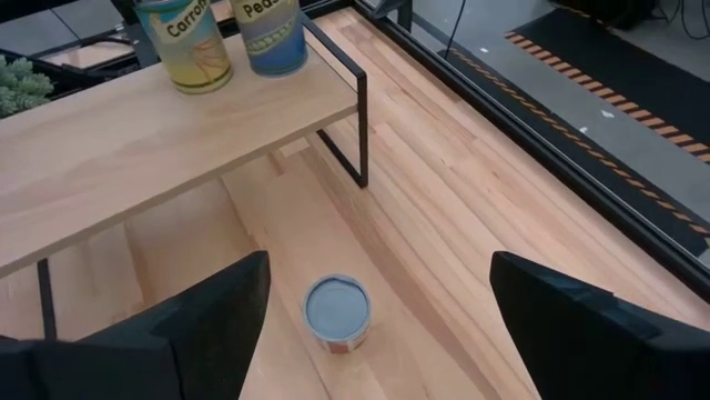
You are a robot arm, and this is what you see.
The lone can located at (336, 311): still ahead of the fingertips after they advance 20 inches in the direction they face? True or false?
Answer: False.
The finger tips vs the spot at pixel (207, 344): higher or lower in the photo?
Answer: Higher.
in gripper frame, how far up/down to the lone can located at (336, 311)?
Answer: Down by 6.4 inches.
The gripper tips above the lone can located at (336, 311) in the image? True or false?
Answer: True.
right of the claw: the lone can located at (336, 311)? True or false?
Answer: False.
